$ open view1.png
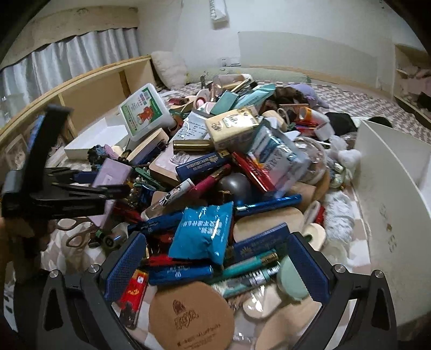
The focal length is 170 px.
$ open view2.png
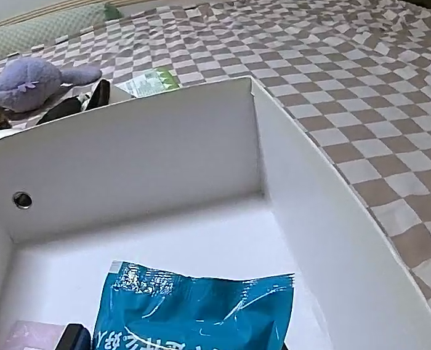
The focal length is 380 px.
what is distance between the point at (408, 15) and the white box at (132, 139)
Around 88.9 centimetres.
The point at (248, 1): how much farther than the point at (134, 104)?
About 79.3 centimetres.
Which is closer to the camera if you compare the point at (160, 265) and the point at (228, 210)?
The point at (160, 265), it seems.
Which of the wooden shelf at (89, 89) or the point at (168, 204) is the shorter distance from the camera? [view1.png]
It looks like the point at (168, 204) is nearer.
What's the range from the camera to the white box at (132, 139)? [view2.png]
Its depth is about 31.2 centimetres.
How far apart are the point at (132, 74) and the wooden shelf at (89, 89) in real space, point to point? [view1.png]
About 36.5 centimetres, straight-line.
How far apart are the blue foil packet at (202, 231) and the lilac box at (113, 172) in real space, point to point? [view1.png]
Approximately 15.2 centimetres.
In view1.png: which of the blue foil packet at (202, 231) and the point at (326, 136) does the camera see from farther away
The point at (326, 136) sits farther back.
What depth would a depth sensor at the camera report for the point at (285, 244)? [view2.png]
About 30.0 centimetres from the camera.
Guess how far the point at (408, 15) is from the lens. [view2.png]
Maybe 85.2 centimetres.
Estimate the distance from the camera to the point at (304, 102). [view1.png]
Close to 39.4 centimetres.
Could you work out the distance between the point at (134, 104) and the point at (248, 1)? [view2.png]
I get 94.5 centimetres.
